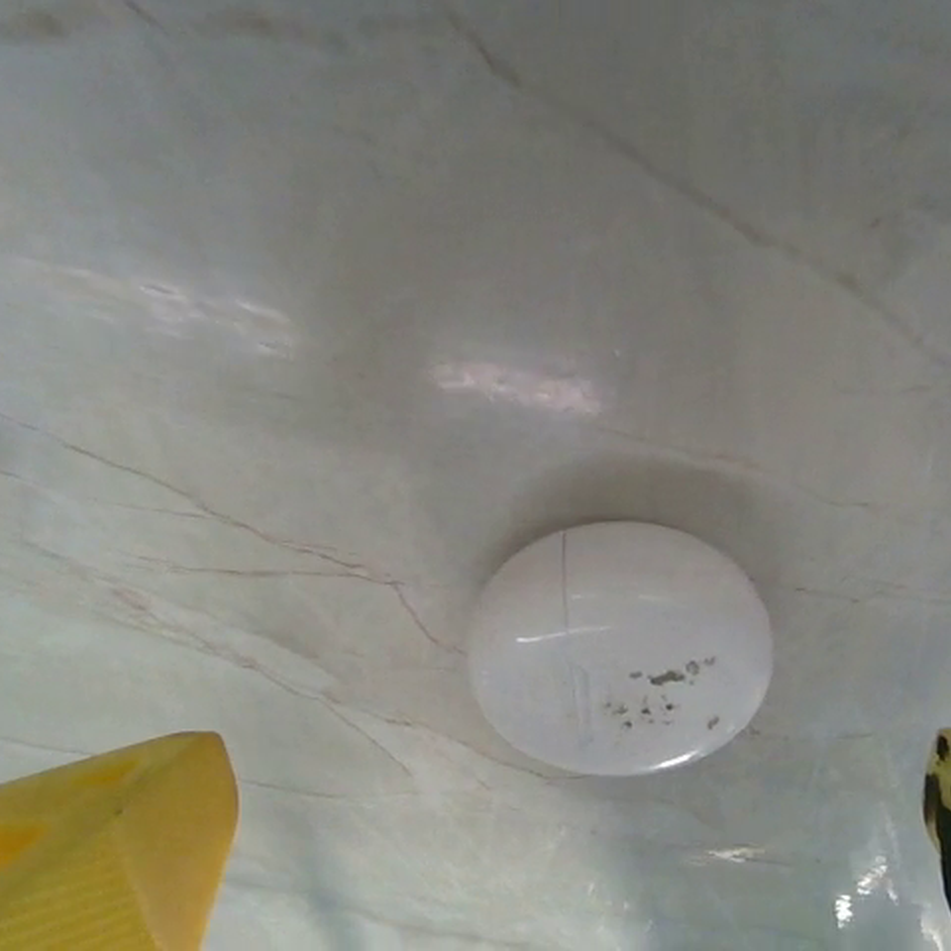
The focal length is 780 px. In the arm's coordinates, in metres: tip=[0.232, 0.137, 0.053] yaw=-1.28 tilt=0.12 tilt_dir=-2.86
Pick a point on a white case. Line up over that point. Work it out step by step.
White case: at (621, 648)
Where the gripper would land: (576, 612)
Error right in the image ≈ 0.007 m
Error up in the image ≈ -0.005 m
Image right, in the arm's axes = (cos(yaw), sin(yaw)) = (cos(-1.28), sin(-1.28)) = (0.287, -0.958)
Image up, in the arm's axes = (-sin(yaw), cos(yaw)) = (0.958, 0.287)
Move = error right × image right + error up × image up = 0.007 × (0.287, -0.958) + (-0.005) × (0.958, 0.287) = (-0.003, -0.008) m
Goal = tip + move = (0.232, 0.137) + (-0.003, -0.008) = (0.229, 0.129) m
Length of the move = √((-0.003)² + (-0.008)²) = 0.009 m
Lined up already (within 0.02 m)? 0.009 < 0.02, so yes
